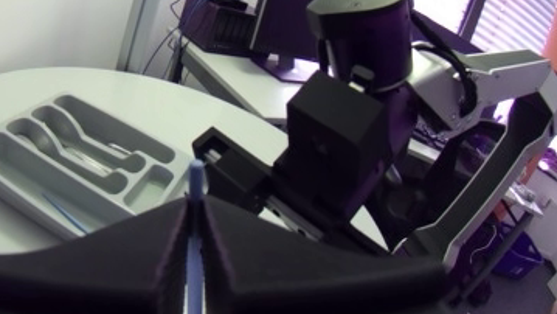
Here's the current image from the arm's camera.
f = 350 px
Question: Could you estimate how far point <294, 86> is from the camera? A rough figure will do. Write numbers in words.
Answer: one hundred forty-three centimetres

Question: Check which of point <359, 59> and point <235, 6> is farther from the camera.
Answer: point <235, 6>

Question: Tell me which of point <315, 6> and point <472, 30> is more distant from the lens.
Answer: point <472, 30>

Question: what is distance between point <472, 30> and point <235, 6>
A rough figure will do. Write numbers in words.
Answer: one hundred eighty-four centimetres

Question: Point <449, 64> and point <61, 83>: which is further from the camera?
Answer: point <61, 83>

